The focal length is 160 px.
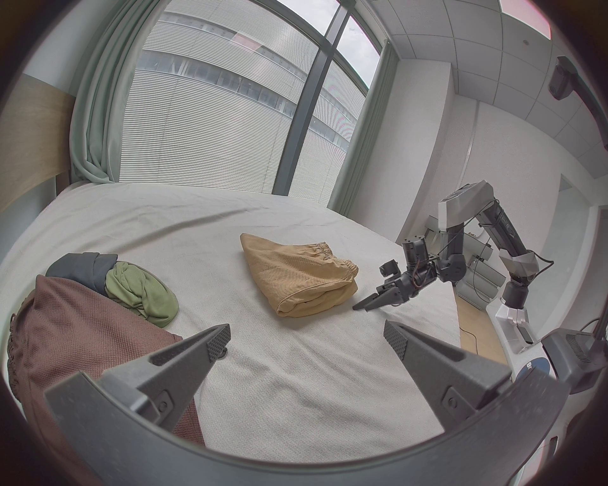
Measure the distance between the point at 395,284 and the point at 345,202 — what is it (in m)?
1.903

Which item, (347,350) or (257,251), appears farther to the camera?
(257,251)

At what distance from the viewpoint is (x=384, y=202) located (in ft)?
6.388

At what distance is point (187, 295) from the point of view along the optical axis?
0.242 metres

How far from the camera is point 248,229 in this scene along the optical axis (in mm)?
558

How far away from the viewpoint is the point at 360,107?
1603 mm

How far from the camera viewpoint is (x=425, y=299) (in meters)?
0.480

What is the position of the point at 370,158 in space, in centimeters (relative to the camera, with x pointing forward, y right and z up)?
(196.4, 89.3, 114.5)

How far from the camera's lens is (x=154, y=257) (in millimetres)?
275

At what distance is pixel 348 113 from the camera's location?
60.79 inches

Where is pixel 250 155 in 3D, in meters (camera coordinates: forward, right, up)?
(1.198, -0.437, 0.714)

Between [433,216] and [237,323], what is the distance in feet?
8.625

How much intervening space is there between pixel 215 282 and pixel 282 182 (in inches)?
52.88

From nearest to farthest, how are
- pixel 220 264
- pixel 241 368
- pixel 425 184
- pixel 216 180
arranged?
pixel 241 368 < pixel 220 264 < pixel 216 180 < pixel 425 184

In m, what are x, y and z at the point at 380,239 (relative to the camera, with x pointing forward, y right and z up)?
(1.092, 0.542, 0.029)

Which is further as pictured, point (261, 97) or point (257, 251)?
point (261, 97)

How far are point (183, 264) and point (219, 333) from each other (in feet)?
0.977

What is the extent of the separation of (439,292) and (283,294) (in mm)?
701

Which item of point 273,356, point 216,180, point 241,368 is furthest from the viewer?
point 216,180

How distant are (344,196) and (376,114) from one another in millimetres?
1192

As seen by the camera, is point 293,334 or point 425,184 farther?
point 425,184

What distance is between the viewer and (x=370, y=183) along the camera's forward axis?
2020mm

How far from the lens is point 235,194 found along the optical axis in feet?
3.253
